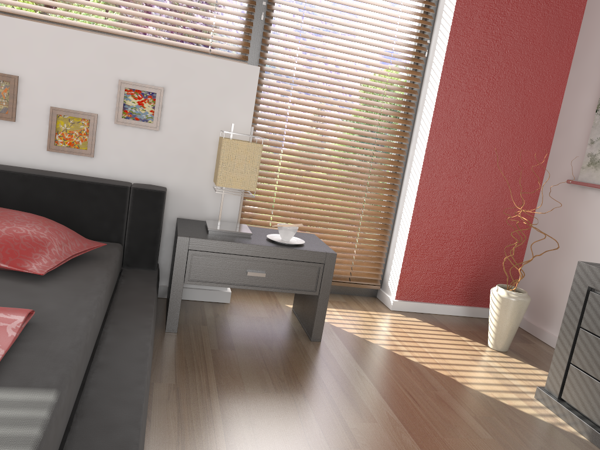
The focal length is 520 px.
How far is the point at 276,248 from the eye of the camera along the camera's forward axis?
2252 mm

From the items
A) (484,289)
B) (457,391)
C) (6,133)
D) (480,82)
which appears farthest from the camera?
(484,289)

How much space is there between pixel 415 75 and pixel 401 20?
1.05ft

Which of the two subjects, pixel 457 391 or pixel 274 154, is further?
pixel 274 154

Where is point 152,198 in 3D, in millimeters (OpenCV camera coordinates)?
(-666, -117, 2338)

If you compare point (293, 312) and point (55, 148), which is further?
point (293, 312)

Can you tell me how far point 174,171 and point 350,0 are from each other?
4.51 ft

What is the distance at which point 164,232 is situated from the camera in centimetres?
257

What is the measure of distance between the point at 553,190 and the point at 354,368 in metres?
1.72

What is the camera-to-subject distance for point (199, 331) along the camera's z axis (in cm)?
228

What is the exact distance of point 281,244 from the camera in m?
2.33

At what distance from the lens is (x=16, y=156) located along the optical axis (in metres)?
2.35

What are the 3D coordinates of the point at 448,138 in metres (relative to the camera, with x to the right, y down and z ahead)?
(0.84, -0.49, 2.92)

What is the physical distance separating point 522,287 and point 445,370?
3.80ft

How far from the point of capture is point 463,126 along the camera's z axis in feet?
9.62

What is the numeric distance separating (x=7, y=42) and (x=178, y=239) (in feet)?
3.76

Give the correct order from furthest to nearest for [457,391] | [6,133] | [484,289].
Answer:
[484,289] → [6,133] → [457,391]

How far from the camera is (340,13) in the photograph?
288cm

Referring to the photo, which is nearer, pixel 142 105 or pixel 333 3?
pixel 142 105

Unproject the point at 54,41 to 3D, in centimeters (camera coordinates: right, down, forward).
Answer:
(-108, -81, 229)

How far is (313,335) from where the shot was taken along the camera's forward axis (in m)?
2.38

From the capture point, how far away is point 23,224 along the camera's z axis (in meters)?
1.83

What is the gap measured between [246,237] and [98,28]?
4.24 ft
